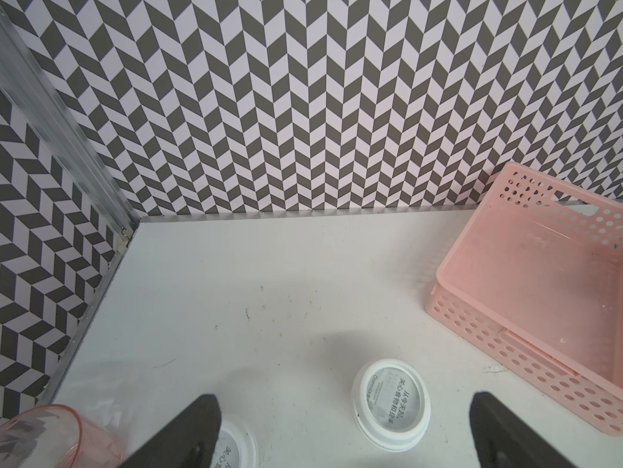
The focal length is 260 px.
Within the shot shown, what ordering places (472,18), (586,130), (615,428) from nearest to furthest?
(615,428), (472,18), (586,130)

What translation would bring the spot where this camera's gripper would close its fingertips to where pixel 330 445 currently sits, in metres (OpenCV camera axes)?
(0.013, 0.150, 0.169)

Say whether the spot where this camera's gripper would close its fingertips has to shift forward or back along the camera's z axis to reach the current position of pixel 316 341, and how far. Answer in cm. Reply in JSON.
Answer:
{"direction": "forward", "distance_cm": 24.2}

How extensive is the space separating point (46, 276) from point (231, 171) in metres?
0.277

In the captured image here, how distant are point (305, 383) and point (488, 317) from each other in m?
0.221

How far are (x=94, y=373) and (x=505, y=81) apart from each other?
658mm

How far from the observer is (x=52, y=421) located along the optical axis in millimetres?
227

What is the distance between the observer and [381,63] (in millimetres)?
364

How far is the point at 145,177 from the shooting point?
1.509ft

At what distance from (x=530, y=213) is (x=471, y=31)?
1.111 ft

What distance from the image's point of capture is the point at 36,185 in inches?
14.25

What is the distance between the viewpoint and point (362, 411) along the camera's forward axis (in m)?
0.220

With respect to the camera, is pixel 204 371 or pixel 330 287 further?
pixel 330 287

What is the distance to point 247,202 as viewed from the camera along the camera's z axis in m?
0.503

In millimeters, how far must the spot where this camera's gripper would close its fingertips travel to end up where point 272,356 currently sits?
252

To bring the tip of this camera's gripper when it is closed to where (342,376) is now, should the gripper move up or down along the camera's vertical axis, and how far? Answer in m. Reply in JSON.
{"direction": "down", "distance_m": 0.106}

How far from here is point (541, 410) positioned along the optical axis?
0.906ft

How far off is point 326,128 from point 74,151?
0.358 metres

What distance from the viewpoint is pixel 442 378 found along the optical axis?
30.0cm

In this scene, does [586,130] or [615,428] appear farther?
[586,130]

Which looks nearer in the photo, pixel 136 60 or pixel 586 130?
pixel 136 60

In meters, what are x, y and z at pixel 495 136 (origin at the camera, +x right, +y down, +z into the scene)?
(0.317, -0.156, 0.436)

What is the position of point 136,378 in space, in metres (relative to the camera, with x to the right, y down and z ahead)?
(-0.202, 0.157, 0.310)

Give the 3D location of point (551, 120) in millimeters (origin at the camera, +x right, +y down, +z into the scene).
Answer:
(403, -179, 421)

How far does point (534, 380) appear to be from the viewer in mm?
286

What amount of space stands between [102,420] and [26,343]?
144 mm

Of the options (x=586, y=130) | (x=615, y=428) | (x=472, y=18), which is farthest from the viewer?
(x=586, y=130)
